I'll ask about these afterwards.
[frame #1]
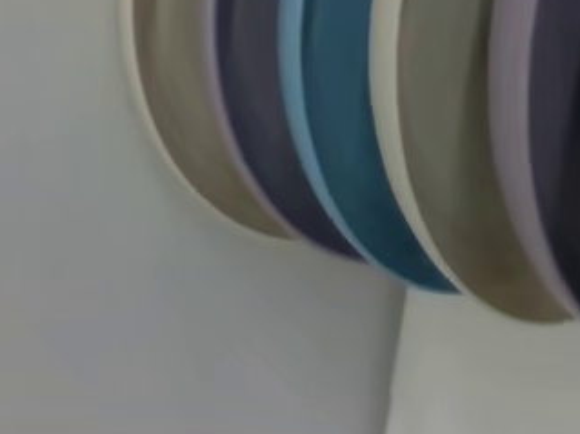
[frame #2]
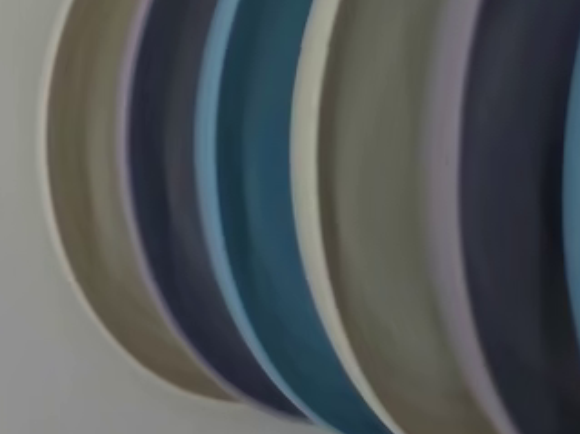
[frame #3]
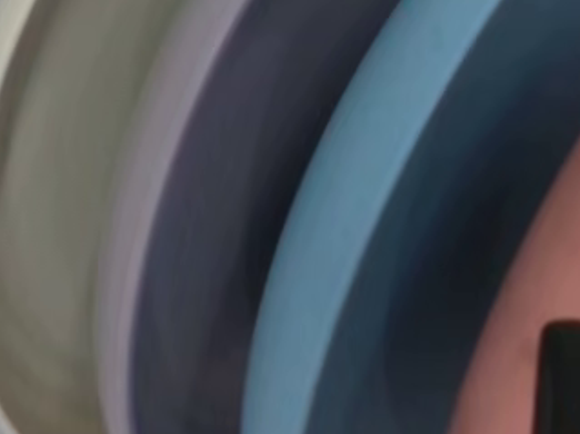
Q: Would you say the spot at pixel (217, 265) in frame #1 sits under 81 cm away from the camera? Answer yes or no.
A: Yes.
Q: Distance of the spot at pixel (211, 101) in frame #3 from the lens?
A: 18.7 cm.
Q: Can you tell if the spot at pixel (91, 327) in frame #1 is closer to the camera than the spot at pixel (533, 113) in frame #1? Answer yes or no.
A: No.
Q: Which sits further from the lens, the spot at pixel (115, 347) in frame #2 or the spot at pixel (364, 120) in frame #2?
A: The spot at pixel (115, 347) in frame #2.
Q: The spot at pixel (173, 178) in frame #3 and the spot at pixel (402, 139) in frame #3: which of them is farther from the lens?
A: The spot at pixel (173, 178) in frame #3.
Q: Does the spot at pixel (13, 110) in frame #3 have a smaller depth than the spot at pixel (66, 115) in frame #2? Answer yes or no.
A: Yes.
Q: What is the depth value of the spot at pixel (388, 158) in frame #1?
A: 30.3 cm.
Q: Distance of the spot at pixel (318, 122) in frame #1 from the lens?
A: 31.7 cm.
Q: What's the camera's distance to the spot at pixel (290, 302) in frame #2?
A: 29.1 cm.
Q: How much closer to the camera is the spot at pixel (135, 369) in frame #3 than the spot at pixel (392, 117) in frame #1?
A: 9.6 cm.
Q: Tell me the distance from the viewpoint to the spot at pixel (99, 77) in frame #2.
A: 33.2 cm.
